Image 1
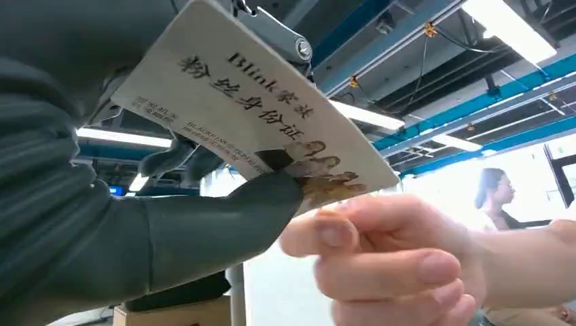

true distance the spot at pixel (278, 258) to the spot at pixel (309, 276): 2 inches
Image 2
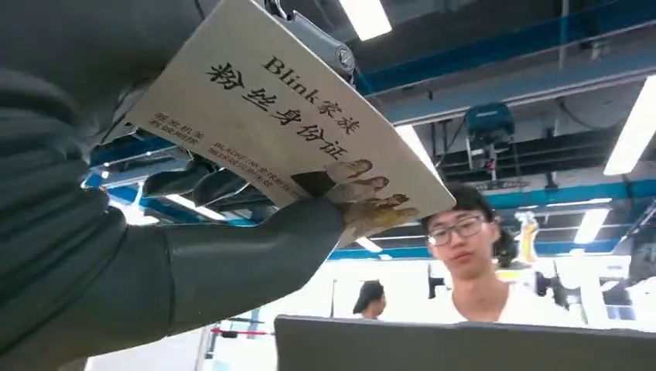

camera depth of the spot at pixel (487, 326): 8 inches
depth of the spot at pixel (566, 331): 7 inches
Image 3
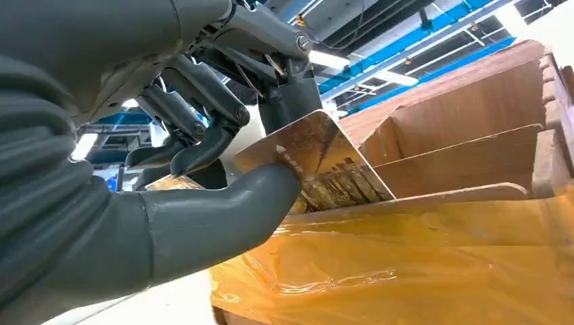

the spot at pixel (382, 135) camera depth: 8 inches
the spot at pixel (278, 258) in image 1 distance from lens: 15 inches
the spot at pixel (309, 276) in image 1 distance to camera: 16 inches
